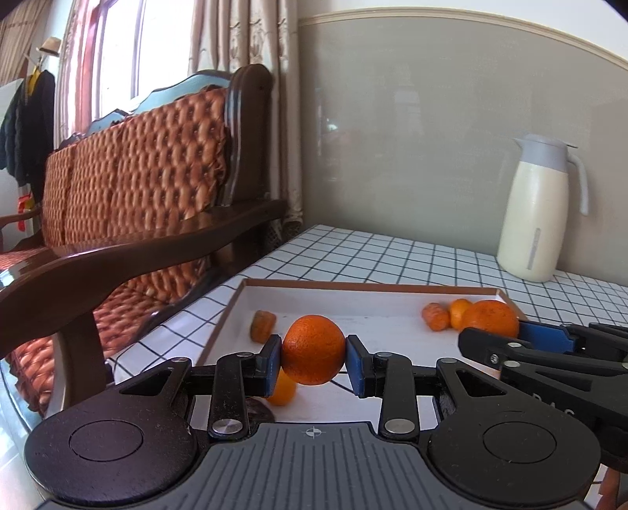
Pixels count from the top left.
Tell me: the spot at column 237, row 241 or the spot at column 466, row 403, which is nearer the camera?
The spot at column 466, row 403

Which one is closer to the lens, the spot at column 472, row 49 or the spot at column 530, row 353, in this image?
The spot at column 530, row 353

The spot at column 373, row 161 and the spot at column 138, row 253: which is further from the camera?
The spot at column 373, row 161

Report the depth value at the spot at column 241, row 110. Roughly is fine.
550 mm

I want to know how far the spot at column 530, row 353 is from the spot at column 138, row 253. Roughly is fine.
414 mm

The spot at column 466, row 403 is how far from the spot at column 472, row 49? Roughly is fine.
717 mm

